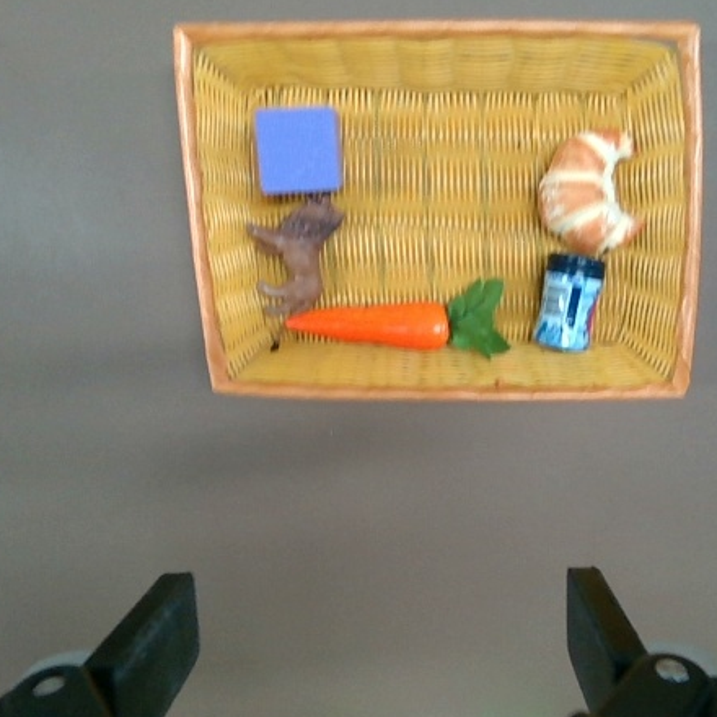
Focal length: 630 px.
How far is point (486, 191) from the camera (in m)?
0.542
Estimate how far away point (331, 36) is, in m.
0.460
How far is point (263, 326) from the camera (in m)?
0.555
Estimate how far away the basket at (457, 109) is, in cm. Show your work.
Actual size ~ 39.6 cm
Edges: (189, 210), (699, 210)
Size in the image = 699 - 189 = 510 px
Distance = focal length * actual size / size in the image = 630 * 39.6 / 510 = 48.9 cm
